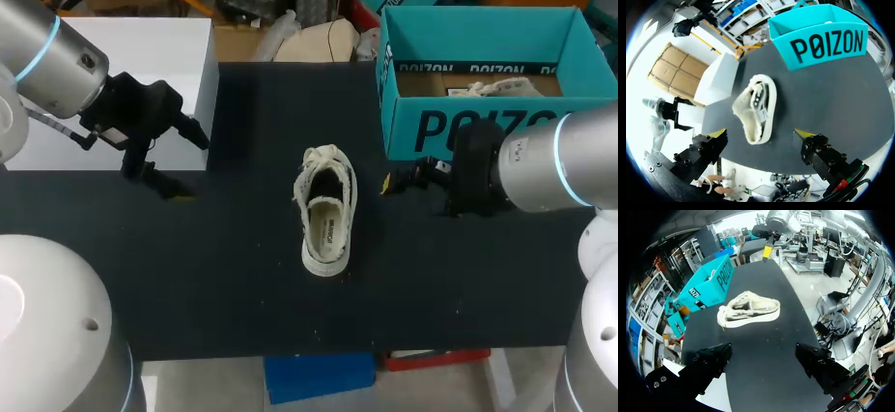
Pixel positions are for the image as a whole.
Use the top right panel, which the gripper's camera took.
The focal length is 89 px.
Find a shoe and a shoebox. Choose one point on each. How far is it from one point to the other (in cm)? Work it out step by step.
Shoe: at (754, 107), depth ≈ 24.6 cm
Shoebox: at (823, 38), depth ≈ 16.5 cm
Gap across the image ≈ 28.8 cm
Depth gap = 24.6 - 16.5 = 8.1 cm
Total distance = sqrt(gap across the image^2 + depth gap^2) = sqrt(28.8^2 + 8.1^2) = 29.9 cm
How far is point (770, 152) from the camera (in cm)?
25.5
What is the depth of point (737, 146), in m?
0.343
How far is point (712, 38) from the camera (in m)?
1.548
